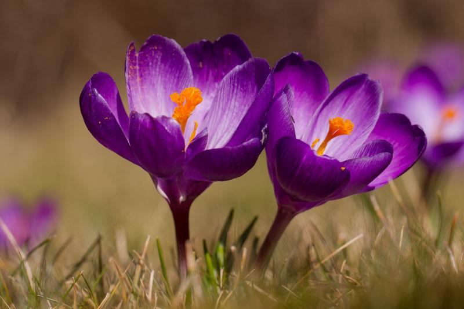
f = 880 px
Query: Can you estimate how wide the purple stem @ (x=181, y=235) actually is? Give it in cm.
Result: 0.4cm
